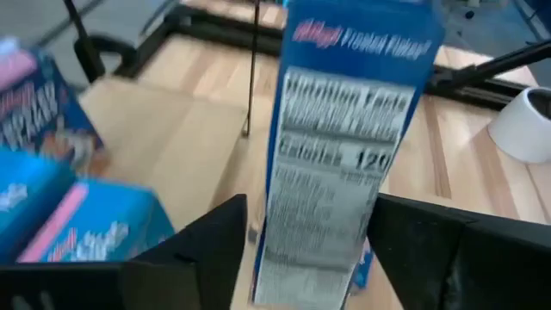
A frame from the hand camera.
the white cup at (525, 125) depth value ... 41.1 cm
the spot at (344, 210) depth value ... 9.4 cm
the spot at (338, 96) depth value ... 7.7 cm
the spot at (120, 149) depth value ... 30.3 cm
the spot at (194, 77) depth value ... 45.0 cm
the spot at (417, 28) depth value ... 6.9 cm
